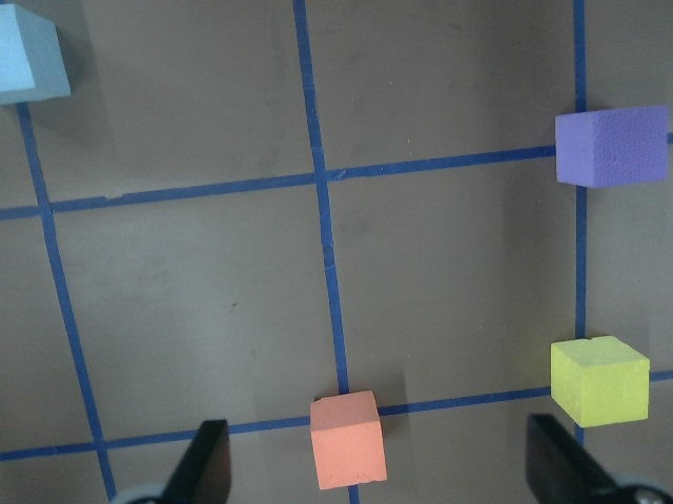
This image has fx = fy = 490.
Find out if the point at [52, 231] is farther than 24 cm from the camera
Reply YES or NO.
YES
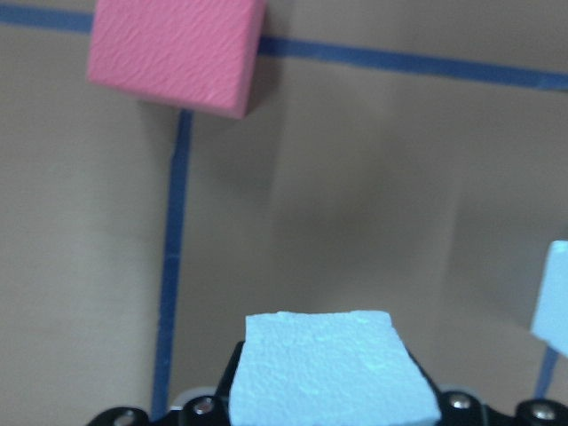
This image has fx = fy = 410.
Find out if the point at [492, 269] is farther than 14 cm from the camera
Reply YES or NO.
YES
